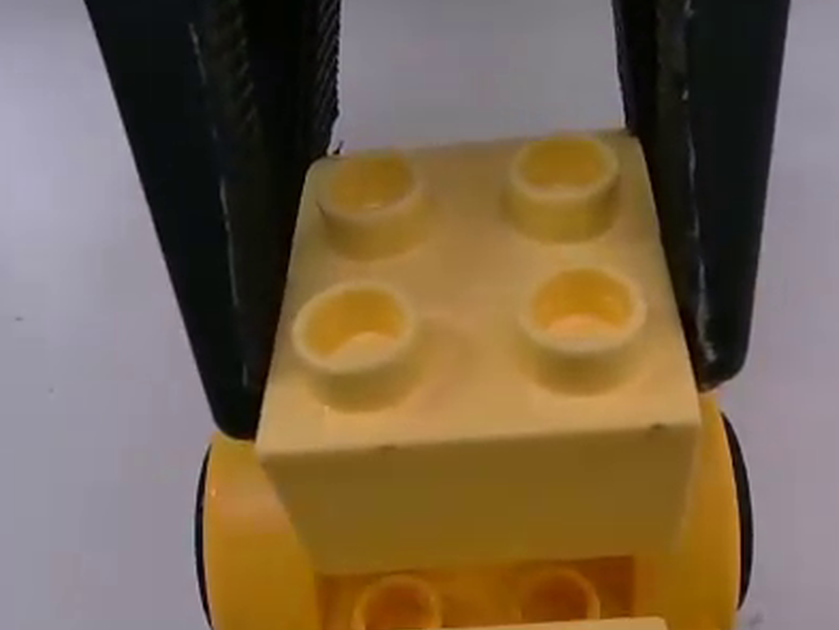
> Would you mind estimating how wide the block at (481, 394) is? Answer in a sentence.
For the block at (481, 394), the width is 1.2 in.
